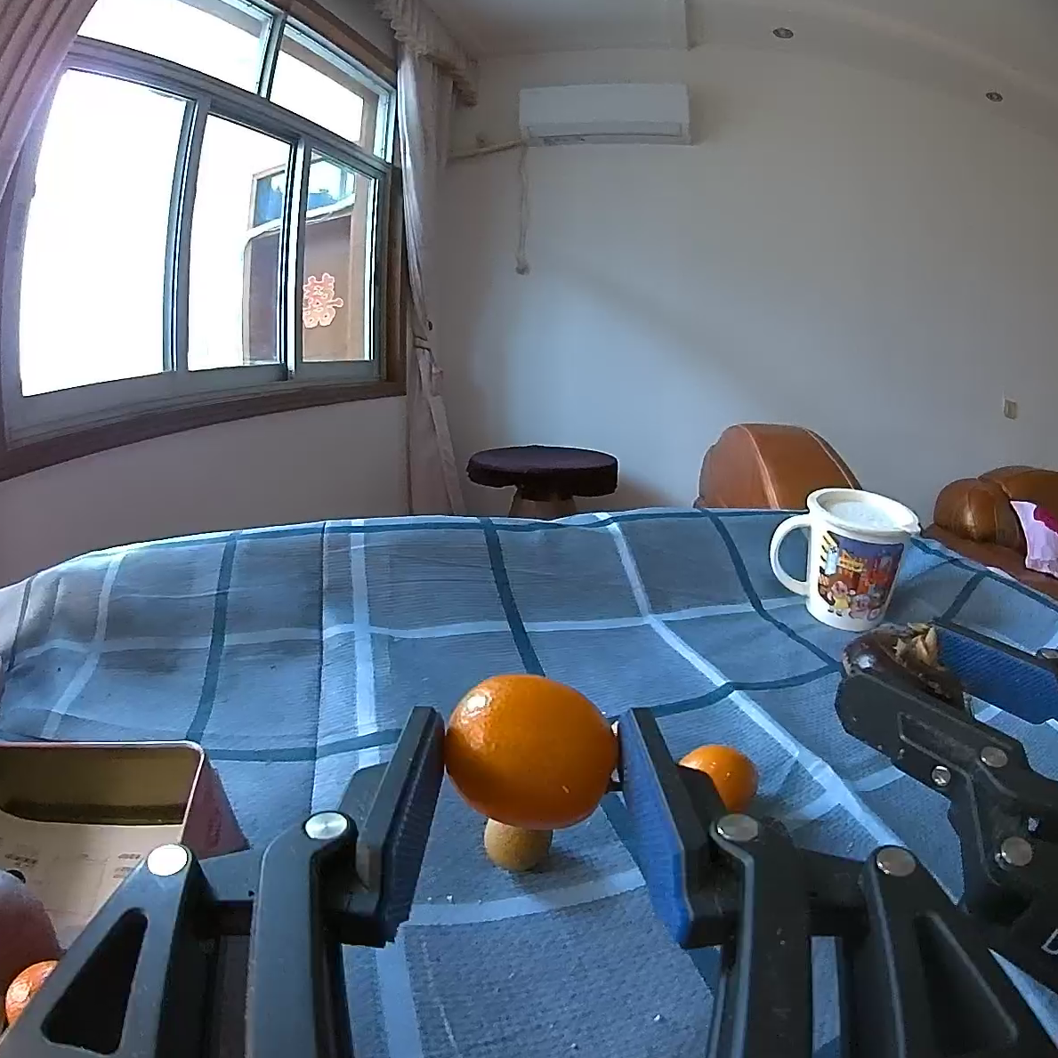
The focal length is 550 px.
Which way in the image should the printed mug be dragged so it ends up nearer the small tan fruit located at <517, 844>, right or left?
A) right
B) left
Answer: B) left
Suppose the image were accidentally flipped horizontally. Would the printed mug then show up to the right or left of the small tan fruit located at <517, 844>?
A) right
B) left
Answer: B) left
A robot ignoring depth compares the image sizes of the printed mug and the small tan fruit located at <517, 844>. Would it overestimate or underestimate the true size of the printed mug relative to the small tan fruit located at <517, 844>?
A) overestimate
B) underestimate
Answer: B) underestimate
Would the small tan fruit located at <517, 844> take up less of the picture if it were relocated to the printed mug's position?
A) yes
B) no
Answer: A) yes
